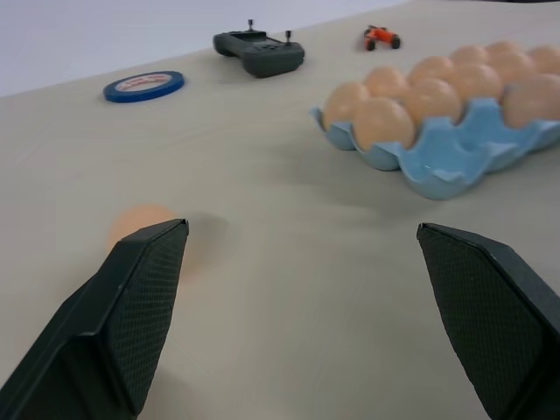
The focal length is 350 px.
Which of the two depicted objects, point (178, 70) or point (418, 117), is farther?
point (178, 70)

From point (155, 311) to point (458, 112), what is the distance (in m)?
0.237

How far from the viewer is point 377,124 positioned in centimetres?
22.1

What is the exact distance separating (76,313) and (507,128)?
0.262 meters

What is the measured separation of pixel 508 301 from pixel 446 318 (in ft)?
0.079

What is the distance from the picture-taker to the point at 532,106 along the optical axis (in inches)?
9.10

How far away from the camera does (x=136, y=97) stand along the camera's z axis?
46.2cm

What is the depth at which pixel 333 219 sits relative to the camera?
0.218 m

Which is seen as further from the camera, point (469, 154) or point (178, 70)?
point (178, 70)

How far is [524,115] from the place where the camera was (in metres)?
0.234

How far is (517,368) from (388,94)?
23.6 centimetres

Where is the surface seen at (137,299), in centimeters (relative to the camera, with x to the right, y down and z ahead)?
(-2.8, 1.7, 6.7)

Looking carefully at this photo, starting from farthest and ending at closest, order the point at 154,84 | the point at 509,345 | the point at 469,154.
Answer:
the point at 154,84
the point at 469,154
the point at 509,345

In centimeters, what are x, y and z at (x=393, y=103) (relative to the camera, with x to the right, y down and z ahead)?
(7.4, -6.9, 22.4)

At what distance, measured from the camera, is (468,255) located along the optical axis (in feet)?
0.254

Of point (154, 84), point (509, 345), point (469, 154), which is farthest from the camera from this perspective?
point (154, 84)

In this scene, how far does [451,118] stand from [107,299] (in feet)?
0.783

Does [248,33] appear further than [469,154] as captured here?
Yes

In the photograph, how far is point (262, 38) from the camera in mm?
543

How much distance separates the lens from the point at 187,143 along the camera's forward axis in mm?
327

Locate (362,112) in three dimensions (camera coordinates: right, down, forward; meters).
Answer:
(0.054, -0.064, 0.227)

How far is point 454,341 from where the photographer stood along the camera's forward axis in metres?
0.082

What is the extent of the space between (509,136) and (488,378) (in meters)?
0.207
